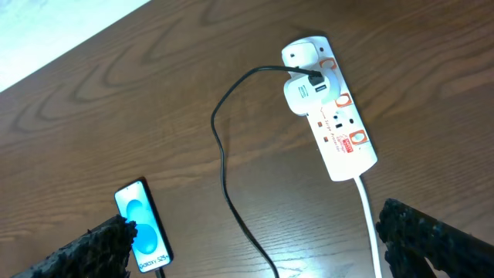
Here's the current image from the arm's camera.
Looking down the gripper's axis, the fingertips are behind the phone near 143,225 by eleven inches.
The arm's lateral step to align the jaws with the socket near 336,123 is five inches right.
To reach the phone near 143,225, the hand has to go left.
